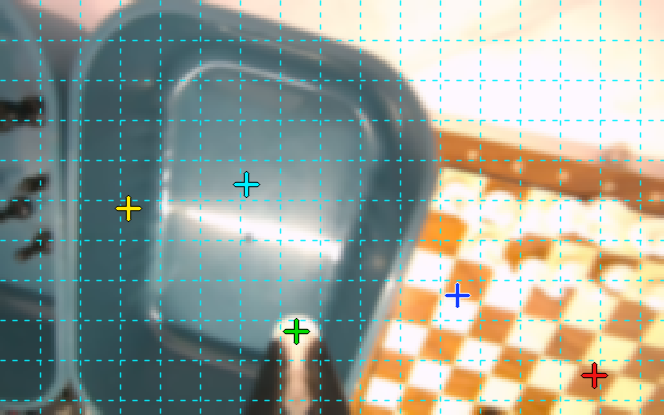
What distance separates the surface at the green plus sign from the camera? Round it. 9 centimetres
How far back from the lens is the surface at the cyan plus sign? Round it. 19 centimetres
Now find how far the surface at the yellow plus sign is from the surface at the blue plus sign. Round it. 22 centimetres
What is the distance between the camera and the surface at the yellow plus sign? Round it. 17 centimetres
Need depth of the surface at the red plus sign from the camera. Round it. 23 centimetres
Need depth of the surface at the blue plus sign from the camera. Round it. 21 centimetres
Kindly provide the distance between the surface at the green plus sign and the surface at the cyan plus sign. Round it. 12 centimetres
